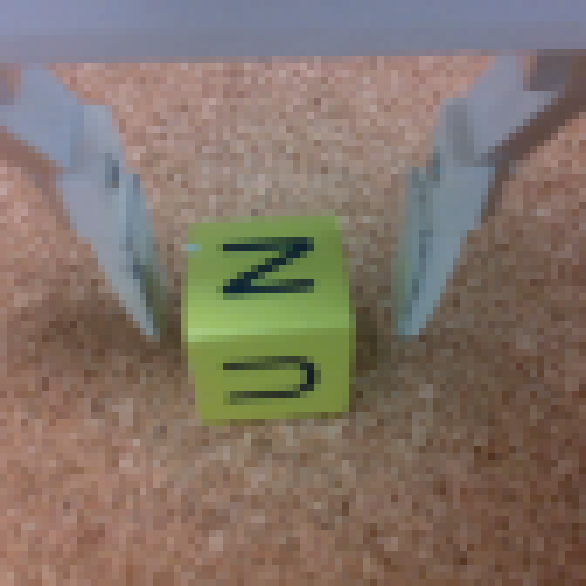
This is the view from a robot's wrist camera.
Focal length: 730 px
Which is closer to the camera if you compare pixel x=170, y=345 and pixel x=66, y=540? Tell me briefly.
Pixel x=66, y=540.
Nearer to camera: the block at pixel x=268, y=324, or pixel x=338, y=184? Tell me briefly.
The block at pixel x=268, y=324, by the look of it.
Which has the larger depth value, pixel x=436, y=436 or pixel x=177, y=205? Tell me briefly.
Probably pixel x=177, y=205.
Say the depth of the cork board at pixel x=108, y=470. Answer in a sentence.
Its depth is about 167 mm.
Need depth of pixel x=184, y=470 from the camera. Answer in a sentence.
Its depth is about 167 mm.
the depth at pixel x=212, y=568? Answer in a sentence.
It's roughly 153 mm from the lens.
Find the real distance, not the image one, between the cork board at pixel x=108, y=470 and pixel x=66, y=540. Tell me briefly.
Somewhere around 17 mm.
